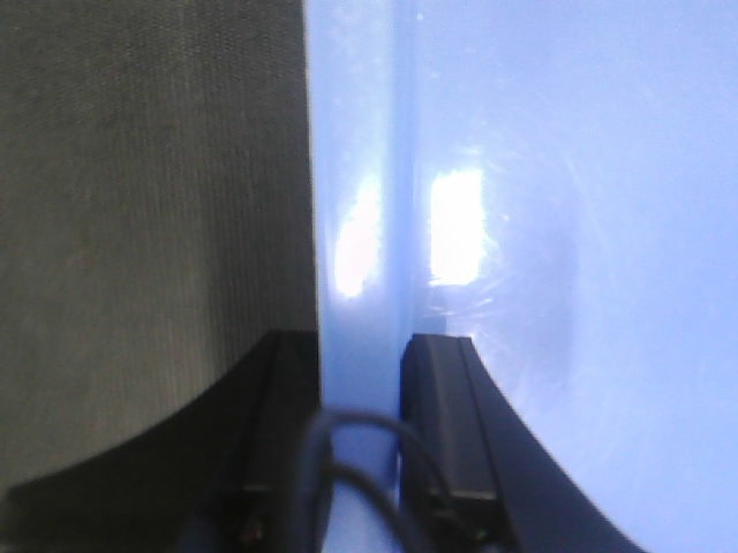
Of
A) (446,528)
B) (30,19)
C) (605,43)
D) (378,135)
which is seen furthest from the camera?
(30,19)

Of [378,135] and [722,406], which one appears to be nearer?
[378,135]

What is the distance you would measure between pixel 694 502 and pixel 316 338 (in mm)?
133

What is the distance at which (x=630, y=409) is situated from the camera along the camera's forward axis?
0.542ft

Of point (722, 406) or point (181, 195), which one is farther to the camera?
point (181, 195)

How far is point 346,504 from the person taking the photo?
104mm

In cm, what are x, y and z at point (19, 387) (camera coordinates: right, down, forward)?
(-13.6, 5.5, 23.1)

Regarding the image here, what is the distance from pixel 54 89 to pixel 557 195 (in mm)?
189

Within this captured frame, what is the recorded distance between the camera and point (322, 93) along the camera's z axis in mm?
96

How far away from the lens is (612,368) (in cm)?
16.4

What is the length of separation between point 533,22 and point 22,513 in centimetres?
14.9

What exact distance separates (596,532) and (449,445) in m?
0.021

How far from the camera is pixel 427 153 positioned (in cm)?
15.8

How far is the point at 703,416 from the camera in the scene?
16.2 centimetres

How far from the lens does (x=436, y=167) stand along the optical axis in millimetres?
159

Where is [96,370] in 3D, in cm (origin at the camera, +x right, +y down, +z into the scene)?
(-10.5, 4.8, 23.1)

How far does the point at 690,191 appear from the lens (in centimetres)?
15.5

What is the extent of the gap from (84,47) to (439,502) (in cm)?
21.6

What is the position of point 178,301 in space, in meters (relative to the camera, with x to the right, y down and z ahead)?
(-0.071, 0.020, 0.229)

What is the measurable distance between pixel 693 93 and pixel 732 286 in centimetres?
5.3

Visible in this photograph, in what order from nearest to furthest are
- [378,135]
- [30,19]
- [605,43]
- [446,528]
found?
[446,528] < [378,135] < [605,43] < [30,19]

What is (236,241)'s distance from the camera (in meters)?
0.221

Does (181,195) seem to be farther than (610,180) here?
Yes
